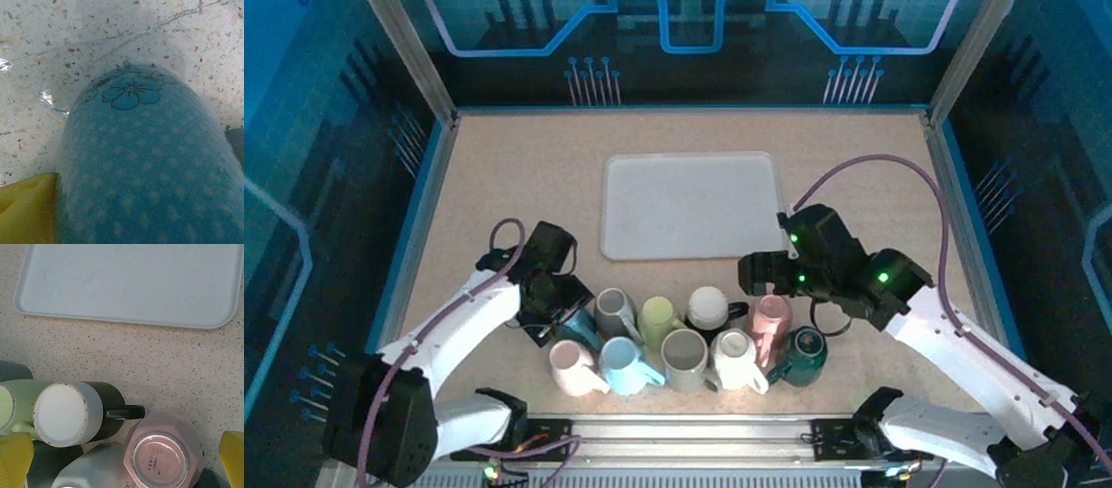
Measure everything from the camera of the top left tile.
To face the blue dotted mug at (149, 162) head-on, the hand should translate 0.0 inches left and 1.2 inches up.
